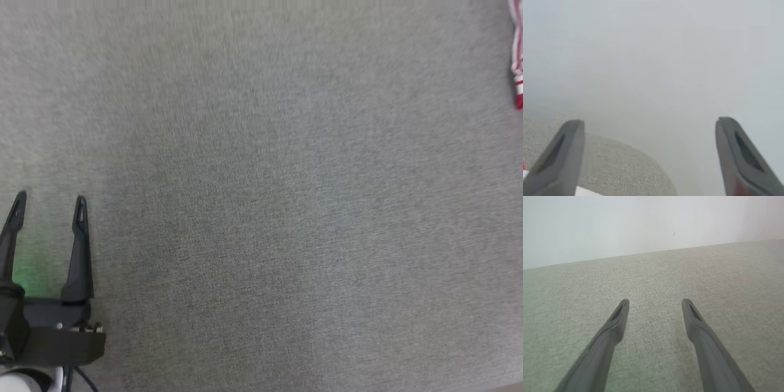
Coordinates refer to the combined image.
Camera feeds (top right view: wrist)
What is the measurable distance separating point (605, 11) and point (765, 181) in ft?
1.063

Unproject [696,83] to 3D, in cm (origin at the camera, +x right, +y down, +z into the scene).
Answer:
(5.7, -1.9, 43.9)

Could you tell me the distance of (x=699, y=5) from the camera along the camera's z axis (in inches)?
14.86

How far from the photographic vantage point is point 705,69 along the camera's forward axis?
1.402ft

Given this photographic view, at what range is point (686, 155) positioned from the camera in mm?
521

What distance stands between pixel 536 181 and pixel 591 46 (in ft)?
1.071

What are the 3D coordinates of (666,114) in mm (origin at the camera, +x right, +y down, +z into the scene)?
(18, 24, 468)

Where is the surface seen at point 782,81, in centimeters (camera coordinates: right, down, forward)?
(17.5, -2.3, 44.7)

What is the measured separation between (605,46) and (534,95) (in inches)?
4.66

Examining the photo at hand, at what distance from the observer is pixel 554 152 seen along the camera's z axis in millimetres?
95

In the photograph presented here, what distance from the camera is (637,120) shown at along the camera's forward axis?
46.9 cm

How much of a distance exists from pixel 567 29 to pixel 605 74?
73 mm

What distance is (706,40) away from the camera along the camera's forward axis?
403 mm

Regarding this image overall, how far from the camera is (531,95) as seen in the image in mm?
431

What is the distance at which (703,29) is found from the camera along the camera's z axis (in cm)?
39.5

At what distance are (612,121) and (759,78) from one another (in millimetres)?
210

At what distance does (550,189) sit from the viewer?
0.082 m
